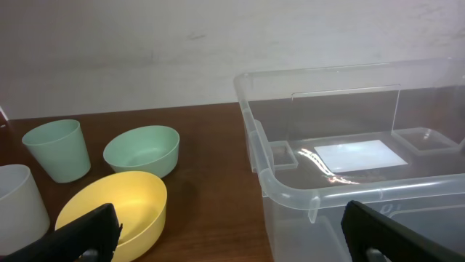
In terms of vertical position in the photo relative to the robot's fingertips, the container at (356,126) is further up.
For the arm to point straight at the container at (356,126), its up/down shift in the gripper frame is 11 cm down.
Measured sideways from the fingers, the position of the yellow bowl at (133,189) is 13 cm to the left.
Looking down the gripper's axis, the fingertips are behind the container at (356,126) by 33 cm.
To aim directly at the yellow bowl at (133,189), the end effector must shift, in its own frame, down.
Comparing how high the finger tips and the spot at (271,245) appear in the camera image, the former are higher.
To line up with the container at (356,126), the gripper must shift right.
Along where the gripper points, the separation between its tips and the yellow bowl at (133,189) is 18 cm.
